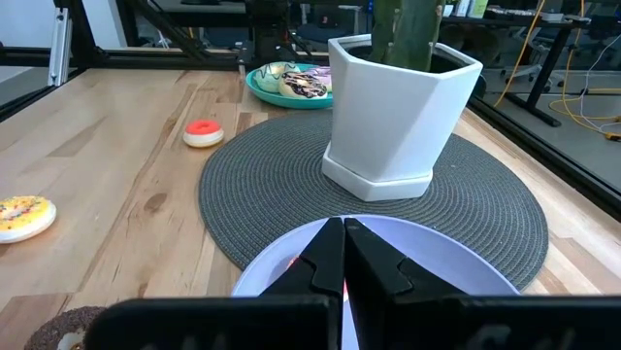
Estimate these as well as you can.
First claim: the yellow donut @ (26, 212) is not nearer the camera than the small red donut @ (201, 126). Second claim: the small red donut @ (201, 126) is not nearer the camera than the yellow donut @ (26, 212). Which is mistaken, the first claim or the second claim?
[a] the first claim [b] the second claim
[a]

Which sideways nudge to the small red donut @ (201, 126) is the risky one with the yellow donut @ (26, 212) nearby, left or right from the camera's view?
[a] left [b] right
[a]

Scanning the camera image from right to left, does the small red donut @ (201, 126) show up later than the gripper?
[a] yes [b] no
[a]

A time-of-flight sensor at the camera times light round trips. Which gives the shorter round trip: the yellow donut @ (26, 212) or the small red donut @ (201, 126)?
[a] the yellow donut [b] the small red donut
[a]

